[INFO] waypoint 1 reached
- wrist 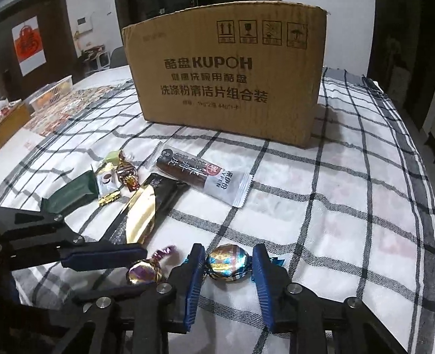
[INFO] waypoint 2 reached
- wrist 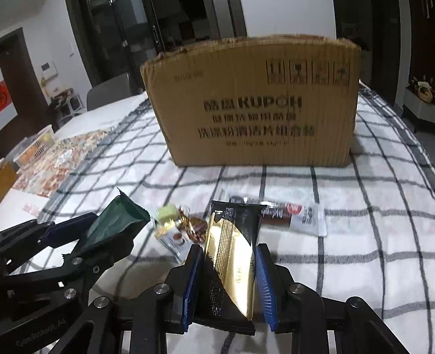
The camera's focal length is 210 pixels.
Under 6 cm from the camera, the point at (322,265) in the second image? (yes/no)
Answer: no
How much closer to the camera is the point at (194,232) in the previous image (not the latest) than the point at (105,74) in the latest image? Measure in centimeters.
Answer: 153.9
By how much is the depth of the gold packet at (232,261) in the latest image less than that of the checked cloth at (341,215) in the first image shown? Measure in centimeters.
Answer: 3.4
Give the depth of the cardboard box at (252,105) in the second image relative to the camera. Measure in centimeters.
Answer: 20.1
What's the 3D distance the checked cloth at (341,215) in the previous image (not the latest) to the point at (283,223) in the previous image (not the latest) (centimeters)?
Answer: 5.3
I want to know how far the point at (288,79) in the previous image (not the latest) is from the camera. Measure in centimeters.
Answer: 16.5
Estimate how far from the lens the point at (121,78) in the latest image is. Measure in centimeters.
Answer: 81.5
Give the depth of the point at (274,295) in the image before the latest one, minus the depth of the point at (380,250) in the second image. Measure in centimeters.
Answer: -6.2
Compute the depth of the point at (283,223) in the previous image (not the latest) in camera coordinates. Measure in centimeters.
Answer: 14.8
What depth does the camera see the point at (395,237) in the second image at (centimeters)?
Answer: 13.9
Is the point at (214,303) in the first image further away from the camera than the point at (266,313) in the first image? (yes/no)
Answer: yes
